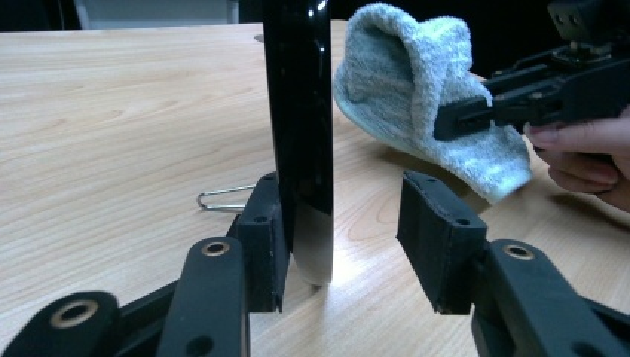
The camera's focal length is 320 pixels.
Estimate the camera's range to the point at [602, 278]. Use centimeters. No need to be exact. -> 22 centimeters.
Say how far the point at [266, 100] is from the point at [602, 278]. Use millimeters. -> 316 millimeters.
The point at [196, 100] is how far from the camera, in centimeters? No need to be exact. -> 32 centimeters.
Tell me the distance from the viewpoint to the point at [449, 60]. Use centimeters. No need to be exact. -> 22 centimeters.
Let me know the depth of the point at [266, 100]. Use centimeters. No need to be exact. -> 35 centimeters.
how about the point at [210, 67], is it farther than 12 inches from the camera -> Yes.
